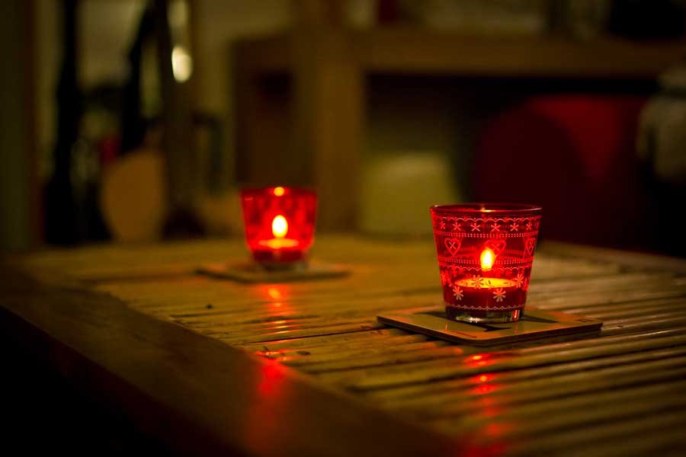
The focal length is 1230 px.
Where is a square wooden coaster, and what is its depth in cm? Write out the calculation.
Location: (489, 330)
Endpoints: (376, 318), (599, 327)
Size in pixels = √((599 − 376)² + (327 − 318)²) = 223 px
True size ≈ 13.4 cm
Distance = focal length × true size ÷ size in pixels = 1230 × 13.4 ÷ 223 = 73.9 cm
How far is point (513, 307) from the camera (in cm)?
75.7
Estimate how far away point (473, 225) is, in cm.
75.4
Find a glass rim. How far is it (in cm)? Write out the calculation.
Location: (487, 208)
Endpoints: (429, 208), (542, 209)
Size in pixels = √((542 − 429)² + (209 − 208)²) = 113 px
True size ≈ 7.1 cm
Distance = focal length × true size ÷ size in pixels = 1230 × 7.1 ÷ 113 = 77.3 cm
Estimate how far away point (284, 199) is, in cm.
98.1
